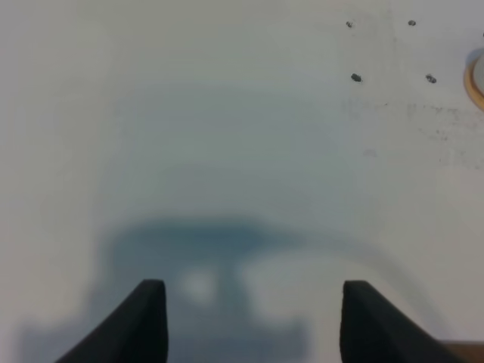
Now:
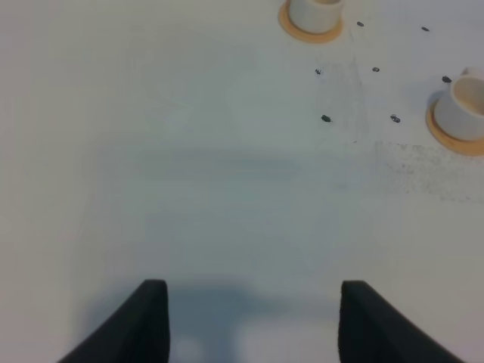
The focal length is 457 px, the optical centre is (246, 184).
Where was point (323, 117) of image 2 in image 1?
[353, 76]
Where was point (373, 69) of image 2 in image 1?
[409, 22]
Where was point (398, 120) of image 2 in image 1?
[434, 80]
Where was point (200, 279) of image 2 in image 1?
[219, 248]
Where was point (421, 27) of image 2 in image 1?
out of view
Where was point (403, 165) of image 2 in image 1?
[437, 130]
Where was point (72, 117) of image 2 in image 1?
[85, 72]
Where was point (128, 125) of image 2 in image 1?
[145, 82]
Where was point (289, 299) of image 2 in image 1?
[311, 271]
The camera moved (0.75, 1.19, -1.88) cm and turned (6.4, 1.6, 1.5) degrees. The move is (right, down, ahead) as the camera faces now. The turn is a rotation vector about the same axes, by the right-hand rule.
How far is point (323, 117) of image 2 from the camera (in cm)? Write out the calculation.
Match in image 1: (353, 76)
Lens distortion: small
Corrected for the turn = (353, 76) rotated by (-6.4, -1.6, -1.5) degrees = (335, 127)
Disparity in x = 335 - 323 = 12 px
Pixels from centre = 335 - 246 = 89 px
Depth = (focal length × move right - pixels from centre × move ahead) / disparity = (457 × 0.75 - 89 × (-1.88)) / 12 = (342.75 - (-167.32)) / 12 = 510.07 / 12 = 42.5 cm
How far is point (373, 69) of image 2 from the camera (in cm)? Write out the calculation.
Match in image 1: (409, 22)
Lens distortion: small
Corrected for the turn = (409, 22) rotated by (-6.4, -1.6, -1.5) degrees = (386, 75)
Disparity in x = 386 - 373 = 13 px
Pixels from centre = 386 - 246 = 140 px
Depth = (focal length × move right - pixels from centre × move ahead) / disparity = (457 × 0.75 - 140 × (-1.88)) / 13 = (342.75 - (-263.2)) / 13 = 605.95 / 13 = 46.6 cm
